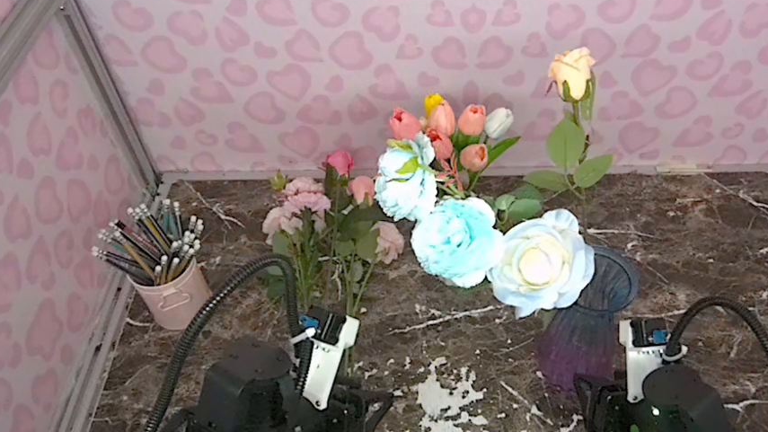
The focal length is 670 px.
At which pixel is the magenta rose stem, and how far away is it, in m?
(337, 230), 1.108 m
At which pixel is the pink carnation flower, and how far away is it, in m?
(304, 194), 1.067 m
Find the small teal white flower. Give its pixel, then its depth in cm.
(406, 180), 52.3 cm
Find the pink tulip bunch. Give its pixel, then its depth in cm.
(466, 145), 83.1 cm
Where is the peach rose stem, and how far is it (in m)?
(571, 72), 0.739 m
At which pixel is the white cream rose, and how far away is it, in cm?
(541, 265), 55.3 cm
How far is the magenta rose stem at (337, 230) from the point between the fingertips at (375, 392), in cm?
42.5
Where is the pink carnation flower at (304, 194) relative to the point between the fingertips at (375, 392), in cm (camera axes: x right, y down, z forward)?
-14.3, -23.4, 33.3
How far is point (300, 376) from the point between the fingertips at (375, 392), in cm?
9.1
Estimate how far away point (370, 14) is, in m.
1.033
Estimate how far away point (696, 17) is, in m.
1.038
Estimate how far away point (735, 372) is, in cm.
97.7
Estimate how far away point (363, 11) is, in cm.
102.8
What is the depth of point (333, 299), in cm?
106.6
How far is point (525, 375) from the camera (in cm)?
97.5
